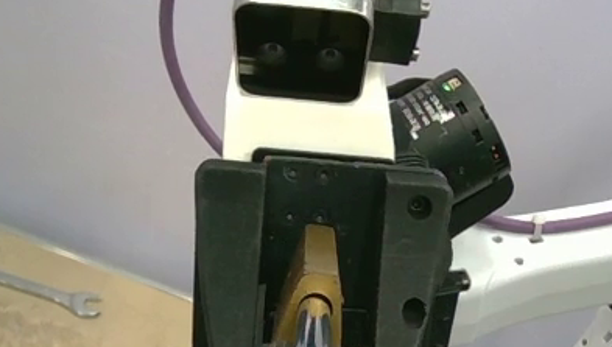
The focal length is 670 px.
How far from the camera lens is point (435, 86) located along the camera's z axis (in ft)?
1.006

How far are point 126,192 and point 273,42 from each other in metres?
0.624

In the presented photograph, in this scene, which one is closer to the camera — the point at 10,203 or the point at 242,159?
the point at 242,159

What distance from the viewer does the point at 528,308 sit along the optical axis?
380 millimetres

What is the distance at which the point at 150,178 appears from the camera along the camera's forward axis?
0.796 metres

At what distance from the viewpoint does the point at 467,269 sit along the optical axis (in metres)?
0.364

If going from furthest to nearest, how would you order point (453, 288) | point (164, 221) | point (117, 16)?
point (164, 221) → point (117, 16) → point (453, 288)

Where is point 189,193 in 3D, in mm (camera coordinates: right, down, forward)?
(-135, 25, 799)

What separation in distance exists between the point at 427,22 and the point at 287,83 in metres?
0.470

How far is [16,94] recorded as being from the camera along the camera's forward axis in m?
0.769

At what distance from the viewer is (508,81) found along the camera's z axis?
690 millimetres

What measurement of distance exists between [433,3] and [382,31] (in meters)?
0.469

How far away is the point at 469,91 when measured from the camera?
301 millimetres

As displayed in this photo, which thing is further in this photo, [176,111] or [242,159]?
[176,111]

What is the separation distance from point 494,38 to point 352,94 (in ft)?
1.572

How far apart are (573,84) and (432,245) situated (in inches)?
21.22

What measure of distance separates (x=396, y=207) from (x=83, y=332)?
0.585m

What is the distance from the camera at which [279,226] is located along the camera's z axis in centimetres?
22.1

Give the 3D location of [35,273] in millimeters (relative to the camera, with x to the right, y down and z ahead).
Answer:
(-299, 111, 754)

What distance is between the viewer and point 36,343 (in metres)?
0.674

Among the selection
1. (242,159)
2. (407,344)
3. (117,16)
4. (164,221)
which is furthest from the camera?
(164,221)

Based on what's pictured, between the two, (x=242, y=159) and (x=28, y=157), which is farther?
(x=28, y=157)

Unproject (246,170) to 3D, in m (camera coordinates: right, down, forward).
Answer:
(-0.018, -0.001, 0.211)
